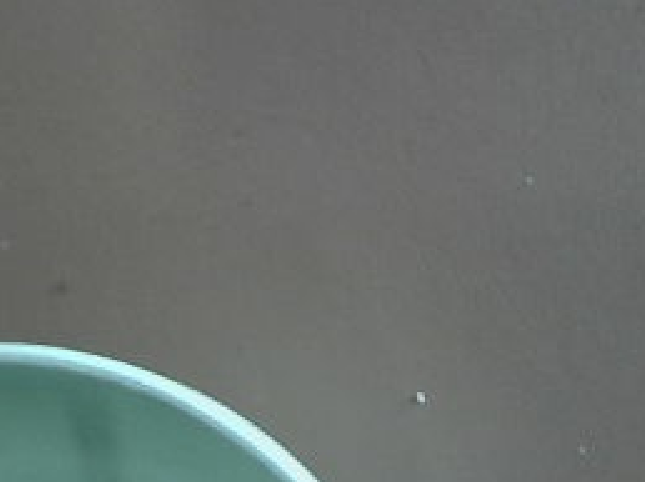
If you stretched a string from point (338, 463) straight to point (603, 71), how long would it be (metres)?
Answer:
0.089
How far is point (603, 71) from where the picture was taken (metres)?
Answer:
0.217
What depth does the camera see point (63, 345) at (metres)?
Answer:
0.229
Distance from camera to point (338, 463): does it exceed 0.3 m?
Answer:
no
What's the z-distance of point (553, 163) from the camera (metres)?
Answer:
0.219
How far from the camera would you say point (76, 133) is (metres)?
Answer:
0.227
